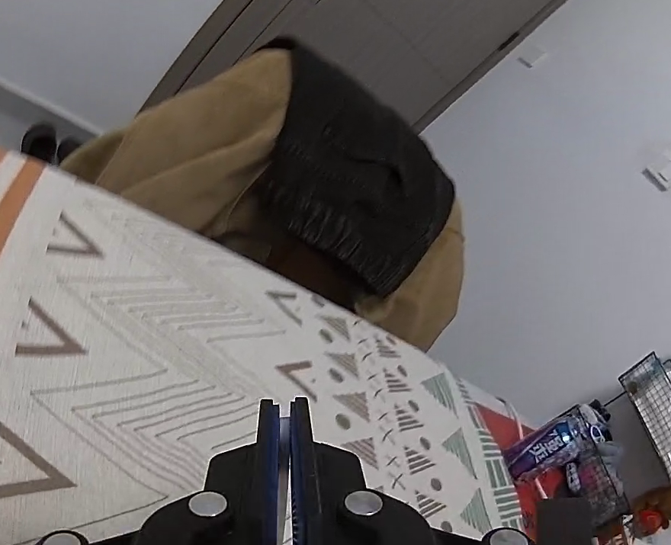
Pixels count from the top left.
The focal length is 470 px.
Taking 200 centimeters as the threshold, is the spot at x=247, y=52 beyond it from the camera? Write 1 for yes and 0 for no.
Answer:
0
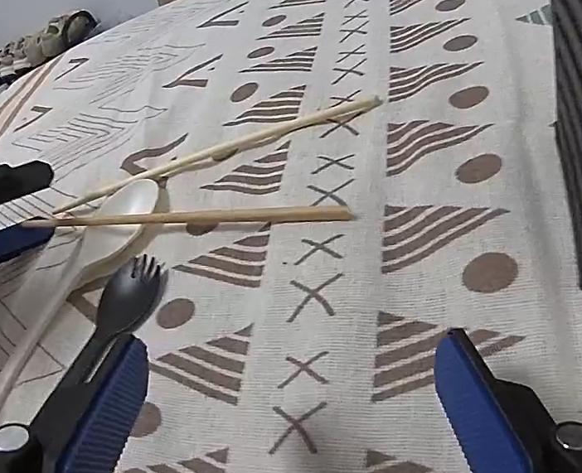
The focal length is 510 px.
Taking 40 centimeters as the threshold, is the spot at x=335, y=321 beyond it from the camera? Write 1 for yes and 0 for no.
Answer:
0
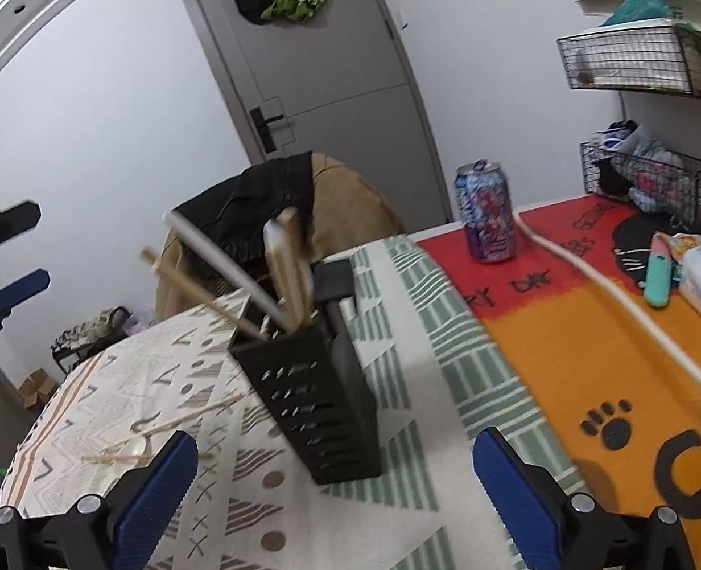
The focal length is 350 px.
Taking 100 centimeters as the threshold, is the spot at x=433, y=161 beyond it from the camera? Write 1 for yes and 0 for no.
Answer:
1
